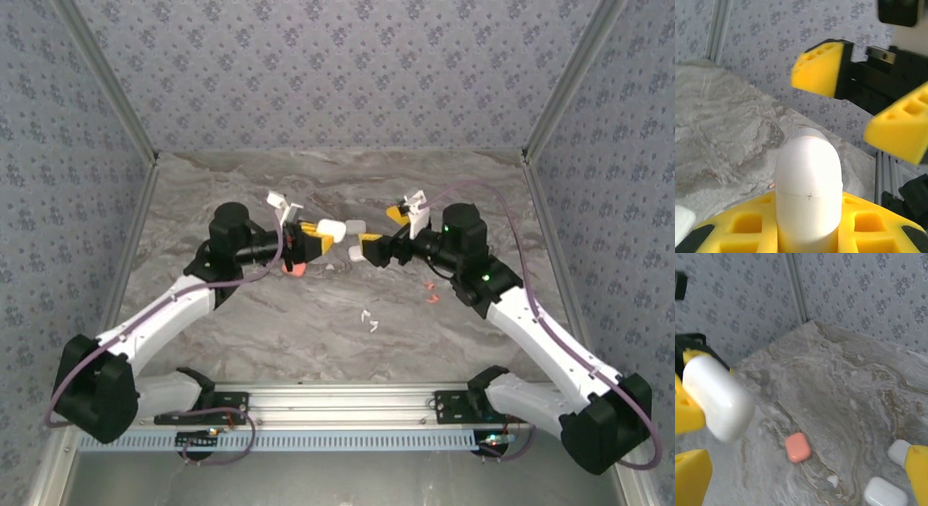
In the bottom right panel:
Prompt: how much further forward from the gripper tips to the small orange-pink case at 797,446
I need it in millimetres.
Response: Something like 239 millimetres.

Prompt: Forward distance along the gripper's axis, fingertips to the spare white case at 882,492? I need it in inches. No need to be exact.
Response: Approx. 5 inches.

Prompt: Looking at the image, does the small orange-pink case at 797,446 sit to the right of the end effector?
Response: nope

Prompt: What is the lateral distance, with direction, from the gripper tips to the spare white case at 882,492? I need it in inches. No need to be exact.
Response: About 5 inches right.

